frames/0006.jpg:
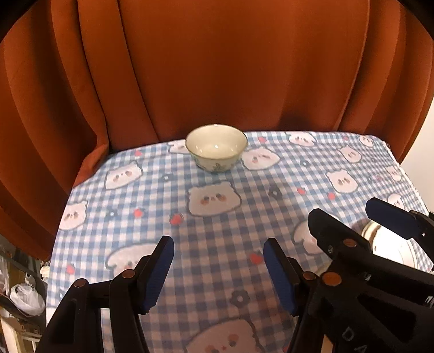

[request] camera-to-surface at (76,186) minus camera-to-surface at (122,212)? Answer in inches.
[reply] 2.0 in
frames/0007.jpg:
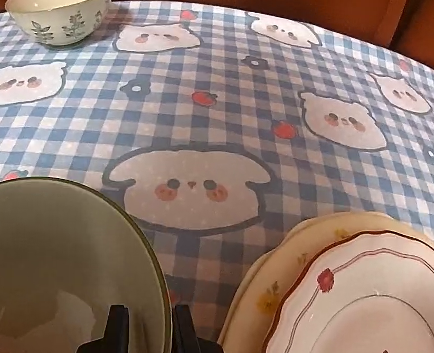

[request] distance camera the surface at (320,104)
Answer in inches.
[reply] 13.1 in
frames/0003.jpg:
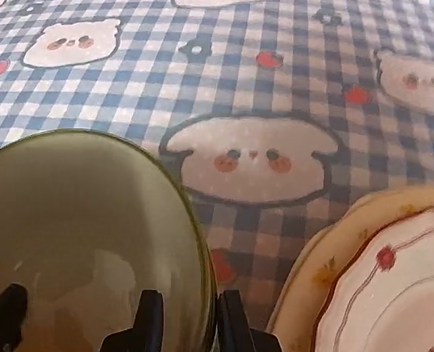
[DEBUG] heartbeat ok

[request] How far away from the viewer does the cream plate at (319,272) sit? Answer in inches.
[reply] 6.7 in
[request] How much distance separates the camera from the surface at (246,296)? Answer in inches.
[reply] 8.1 in
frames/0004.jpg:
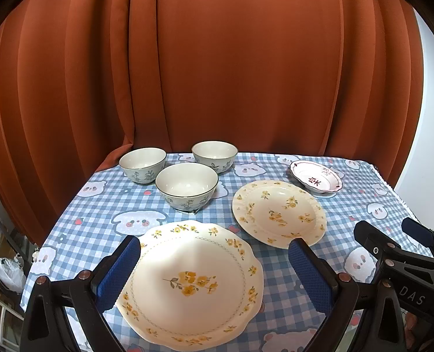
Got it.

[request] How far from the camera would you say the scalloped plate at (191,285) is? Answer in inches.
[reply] 9.0 in
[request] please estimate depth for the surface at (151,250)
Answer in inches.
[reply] 10.4 in
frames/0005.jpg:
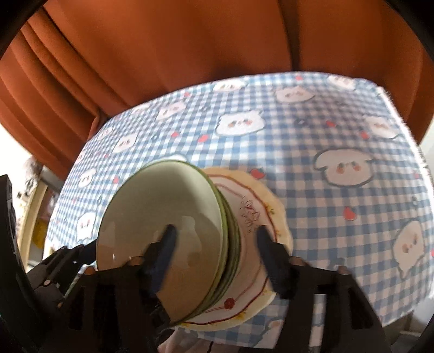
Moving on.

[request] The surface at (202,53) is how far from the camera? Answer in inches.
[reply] 14.2 in
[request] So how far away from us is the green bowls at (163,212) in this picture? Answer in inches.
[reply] 5.9 in
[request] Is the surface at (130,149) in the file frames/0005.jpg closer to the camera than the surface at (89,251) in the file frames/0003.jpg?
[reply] nope
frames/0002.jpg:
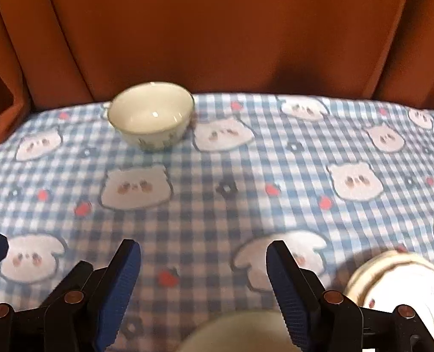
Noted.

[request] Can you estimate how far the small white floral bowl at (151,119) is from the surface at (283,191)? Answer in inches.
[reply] 9.1 in
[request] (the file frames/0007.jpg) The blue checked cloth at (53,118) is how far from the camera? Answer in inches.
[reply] 10.3 in
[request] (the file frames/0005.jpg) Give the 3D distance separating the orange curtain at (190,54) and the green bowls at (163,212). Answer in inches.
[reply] 18.0 in
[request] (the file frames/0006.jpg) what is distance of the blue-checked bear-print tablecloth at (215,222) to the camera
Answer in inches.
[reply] 11.9 in
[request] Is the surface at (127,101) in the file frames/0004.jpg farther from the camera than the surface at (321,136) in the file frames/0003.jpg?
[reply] yep
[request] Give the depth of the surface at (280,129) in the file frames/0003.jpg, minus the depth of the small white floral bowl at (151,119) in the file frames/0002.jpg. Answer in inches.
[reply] -5.3 in
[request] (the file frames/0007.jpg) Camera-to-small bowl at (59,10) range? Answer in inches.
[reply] 10.4 in
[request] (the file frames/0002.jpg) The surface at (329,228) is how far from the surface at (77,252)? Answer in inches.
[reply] 12.9 in
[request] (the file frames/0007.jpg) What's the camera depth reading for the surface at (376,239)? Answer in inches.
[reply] 6.8 in
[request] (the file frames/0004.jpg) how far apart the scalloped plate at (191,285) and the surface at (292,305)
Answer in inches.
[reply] 6.3 in
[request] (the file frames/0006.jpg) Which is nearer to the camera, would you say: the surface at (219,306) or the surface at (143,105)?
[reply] the surface at (219,306)
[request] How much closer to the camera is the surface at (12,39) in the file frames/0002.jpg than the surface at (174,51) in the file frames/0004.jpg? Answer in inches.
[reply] 4.8 in
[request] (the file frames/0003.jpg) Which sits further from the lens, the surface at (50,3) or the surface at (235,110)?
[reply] the surface at (50,3)
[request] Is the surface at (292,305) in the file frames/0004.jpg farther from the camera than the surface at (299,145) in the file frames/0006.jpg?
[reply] nope
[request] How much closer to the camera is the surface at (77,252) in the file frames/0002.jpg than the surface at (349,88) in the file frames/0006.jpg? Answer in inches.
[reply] 4.0 in
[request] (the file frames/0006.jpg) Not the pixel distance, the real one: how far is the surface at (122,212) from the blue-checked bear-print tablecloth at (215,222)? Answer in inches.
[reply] 7.5 in
